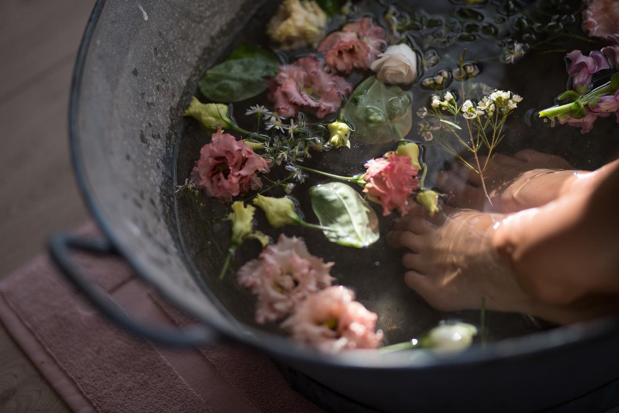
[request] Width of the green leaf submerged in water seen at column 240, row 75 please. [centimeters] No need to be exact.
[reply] 4 centimeters
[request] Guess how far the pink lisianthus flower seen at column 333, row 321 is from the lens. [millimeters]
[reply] 626 millimeters
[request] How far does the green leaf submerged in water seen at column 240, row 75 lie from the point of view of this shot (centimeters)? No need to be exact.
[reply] 78 centimeters
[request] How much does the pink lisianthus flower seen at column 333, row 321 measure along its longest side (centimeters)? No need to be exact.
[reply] 7 centimeters
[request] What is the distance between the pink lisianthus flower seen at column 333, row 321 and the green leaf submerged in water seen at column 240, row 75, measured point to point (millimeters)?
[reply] 270 millimeters
